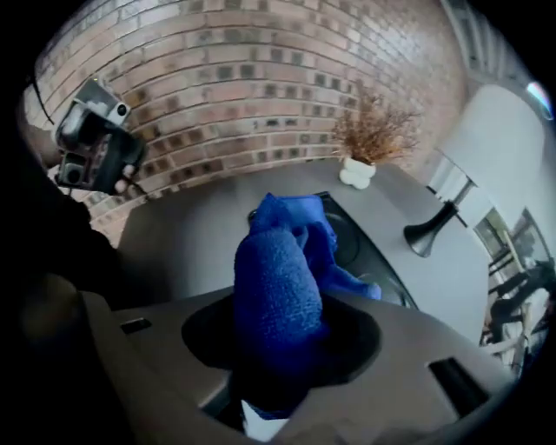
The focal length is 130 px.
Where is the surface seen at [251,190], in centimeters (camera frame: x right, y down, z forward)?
(-7.4, -7.9, 34.0)

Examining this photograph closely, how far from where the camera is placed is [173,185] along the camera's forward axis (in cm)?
42.8

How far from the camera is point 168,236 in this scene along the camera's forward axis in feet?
0.77

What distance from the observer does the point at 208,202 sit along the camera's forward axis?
0.31 m

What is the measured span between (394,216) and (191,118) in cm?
67.6

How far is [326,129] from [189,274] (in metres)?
0.69

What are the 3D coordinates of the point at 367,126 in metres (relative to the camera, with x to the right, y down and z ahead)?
(0.207, -0.221, 0.233)

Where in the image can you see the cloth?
[276,287]

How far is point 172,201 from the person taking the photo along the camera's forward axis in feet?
1.01

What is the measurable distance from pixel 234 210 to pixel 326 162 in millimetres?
403

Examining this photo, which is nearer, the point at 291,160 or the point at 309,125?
the point at 309,125

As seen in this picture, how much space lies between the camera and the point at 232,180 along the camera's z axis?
0.37 metres

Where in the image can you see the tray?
(358, 242)

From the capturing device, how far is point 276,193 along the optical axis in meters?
0.34

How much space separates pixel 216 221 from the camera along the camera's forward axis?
0.27 meters

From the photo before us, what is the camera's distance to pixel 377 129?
0.711 feet

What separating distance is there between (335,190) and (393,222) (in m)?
0.18

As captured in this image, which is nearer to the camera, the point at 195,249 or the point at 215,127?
the point at 195,249

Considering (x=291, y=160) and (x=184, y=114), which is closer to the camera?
(x=184, y=114)
